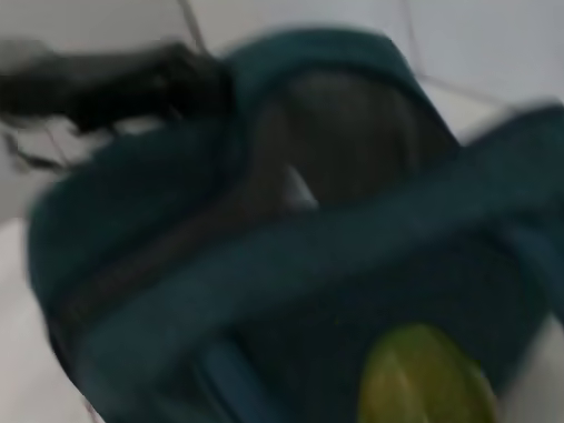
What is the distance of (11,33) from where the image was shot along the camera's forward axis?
1354 mm

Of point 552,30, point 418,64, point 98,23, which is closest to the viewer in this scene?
point 552,30

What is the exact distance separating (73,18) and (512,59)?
1.044 m

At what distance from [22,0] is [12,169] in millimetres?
373

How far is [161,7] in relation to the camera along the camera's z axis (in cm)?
141.4

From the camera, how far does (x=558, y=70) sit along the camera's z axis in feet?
1.759

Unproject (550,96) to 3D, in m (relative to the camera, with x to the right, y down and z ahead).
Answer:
(0.223, -0.096, 0.565)

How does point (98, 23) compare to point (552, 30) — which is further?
point (98, 23)

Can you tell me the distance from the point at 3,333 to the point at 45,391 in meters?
0.107

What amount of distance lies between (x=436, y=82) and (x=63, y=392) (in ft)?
1.532

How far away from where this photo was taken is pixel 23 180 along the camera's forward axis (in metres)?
1.514

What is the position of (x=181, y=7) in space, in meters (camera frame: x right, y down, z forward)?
(-0.212, -0.434, 1.424)

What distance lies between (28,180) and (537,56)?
124.2 centimetres

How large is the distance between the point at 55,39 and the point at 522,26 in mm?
1085

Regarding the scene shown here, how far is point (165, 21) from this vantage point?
143.1 centimetres

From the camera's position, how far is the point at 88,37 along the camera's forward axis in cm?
140.3

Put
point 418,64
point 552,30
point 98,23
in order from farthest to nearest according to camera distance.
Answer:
point 98,23
point 418,64
point 552,30

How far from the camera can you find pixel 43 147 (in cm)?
149.6

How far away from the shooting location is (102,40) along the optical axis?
141.4cm

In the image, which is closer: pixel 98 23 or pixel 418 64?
pixel 418 64

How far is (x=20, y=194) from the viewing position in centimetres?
152.6

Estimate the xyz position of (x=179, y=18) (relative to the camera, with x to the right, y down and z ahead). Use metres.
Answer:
(-0.219, -0.414, 1.436)
